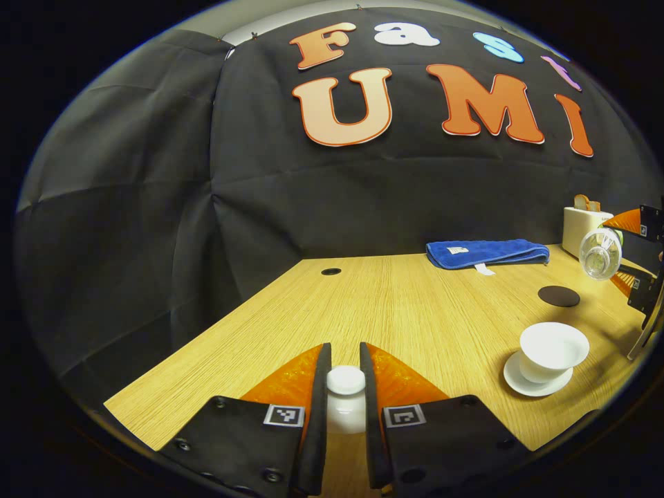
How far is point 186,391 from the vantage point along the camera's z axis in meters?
0.174

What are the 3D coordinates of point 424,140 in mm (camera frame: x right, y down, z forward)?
(268, -367, 544)

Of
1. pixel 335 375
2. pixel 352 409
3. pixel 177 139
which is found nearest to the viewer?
pixel 352 409

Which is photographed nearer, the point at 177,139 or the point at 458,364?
the point at 458,364

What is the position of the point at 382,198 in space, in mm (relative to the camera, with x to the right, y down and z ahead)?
(155, -176, 653)

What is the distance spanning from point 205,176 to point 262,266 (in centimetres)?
42.6

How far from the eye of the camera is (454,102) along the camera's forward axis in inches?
17.83

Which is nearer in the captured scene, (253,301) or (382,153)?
(253,301)

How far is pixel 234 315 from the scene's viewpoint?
15.86 inches

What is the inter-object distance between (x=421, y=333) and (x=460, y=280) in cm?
23.0

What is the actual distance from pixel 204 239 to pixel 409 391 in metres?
0.731

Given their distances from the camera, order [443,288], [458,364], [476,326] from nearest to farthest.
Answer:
[458,364] < [476,326] < [443,288]

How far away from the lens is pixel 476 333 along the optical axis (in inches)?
9.55

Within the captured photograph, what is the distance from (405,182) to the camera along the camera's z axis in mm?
612

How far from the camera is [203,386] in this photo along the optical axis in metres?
0.190

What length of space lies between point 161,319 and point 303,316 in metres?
0.447

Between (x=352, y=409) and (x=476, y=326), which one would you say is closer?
(x=352, y=409)

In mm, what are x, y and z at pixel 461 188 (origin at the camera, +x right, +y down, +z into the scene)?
(385, -209, 560)

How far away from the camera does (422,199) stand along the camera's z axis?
614 millimetres

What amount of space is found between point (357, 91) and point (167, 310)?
93.9 centimetres

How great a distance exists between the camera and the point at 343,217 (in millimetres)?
707

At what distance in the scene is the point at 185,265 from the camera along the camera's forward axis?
22.14 inches

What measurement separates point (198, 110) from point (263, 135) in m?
0.293
